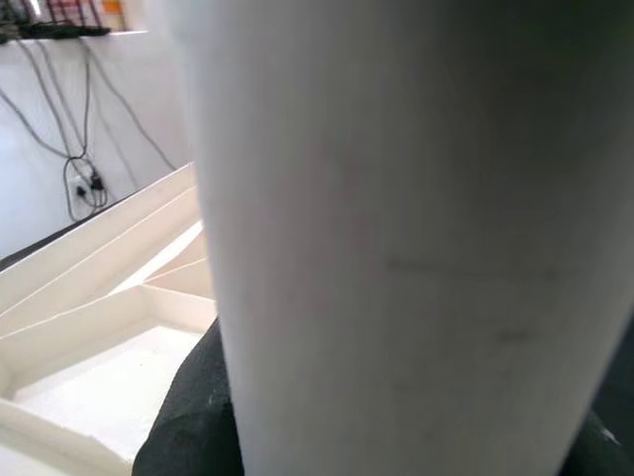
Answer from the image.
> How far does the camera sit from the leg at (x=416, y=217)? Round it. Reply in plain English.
Maybe 4 cm.
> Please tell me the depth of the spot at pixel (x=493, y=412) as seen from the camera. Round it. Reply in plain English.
About 6 cm.
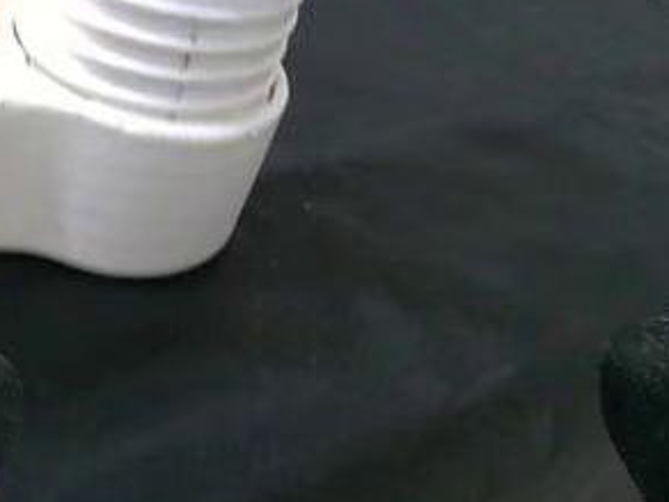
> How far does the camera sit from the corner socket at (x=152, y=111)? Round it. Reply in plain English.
Maybe 18 cm.
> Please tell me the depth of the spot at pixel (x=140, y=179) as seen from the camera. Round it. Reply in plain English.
About 19 cm.
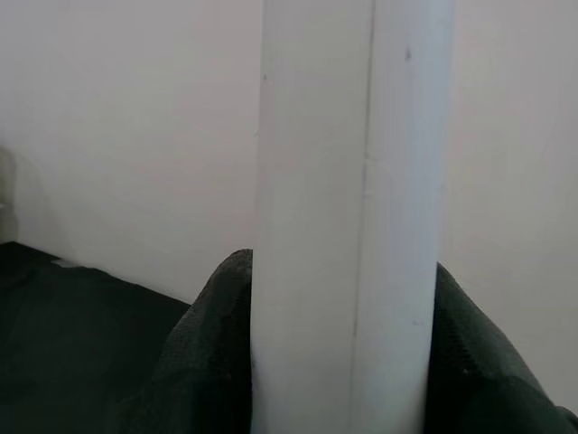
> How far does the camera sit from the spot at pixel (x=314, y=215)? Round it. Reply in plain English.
Maybe 6 cm.
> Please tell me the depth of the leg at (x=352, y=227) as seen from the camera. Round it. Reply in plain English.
About 6 cm.
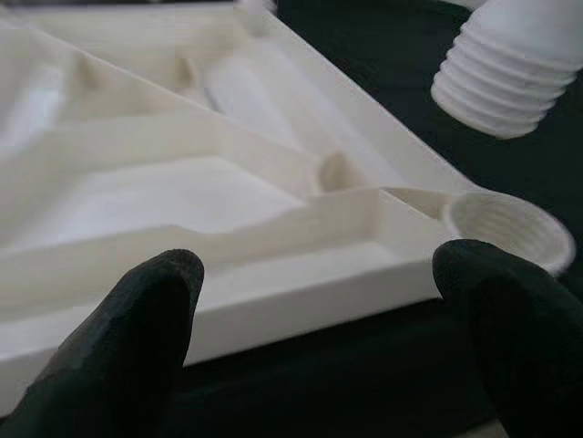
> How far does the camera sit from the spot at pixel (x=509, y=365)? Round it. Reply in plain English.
Maybe 7 cm.
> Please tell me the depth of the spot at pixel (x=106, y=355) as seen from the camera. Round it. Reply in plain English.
About 6 cm.
